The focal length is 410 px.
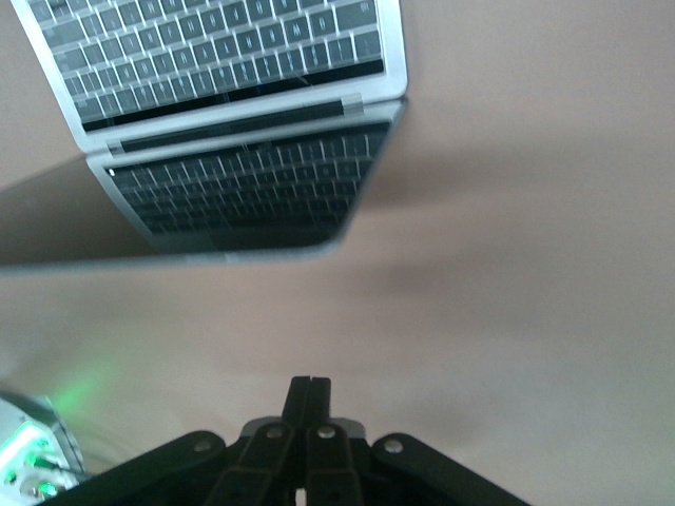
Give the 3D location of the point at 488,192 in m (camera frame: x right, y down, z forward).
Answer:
(0.111, -0.047, 0.305)

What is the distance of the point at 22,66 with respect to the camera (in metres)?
0.358

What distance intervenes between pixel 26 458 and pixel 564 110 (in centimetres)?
84.6

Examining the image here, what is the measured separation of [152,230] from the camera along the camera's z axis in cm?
16.0

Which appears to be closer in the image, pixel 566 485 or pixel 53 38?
pixel 53 38

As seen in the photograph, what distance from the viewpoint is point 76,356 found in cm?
54.1

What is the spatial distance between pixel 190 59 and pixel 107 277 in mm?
271

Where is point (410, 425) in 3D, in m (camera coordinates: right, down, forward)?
(0.076, 0.184, 0.437)

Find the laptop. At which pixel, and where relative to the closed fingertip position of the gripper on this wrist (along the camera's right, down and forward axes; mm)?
(210, 63), offset (-88, -205, 144)

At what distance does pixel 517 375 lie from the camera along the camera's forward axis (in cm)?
37.2

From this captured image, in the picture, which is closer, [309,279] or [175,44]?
[175,44]

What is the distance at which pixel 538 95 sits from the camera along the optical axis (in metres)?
0.267

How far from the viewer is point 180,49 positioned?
30.8cm

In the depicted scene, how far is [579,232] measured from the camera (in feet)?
0.986

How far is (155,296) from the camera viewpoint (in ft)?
1.469

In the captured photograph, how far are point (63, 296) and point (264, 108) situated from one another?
0.367 m

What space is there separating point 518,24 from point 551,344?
0.251m

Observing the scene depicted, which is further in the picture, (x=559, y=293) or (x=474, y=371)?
(x=474, y=371)
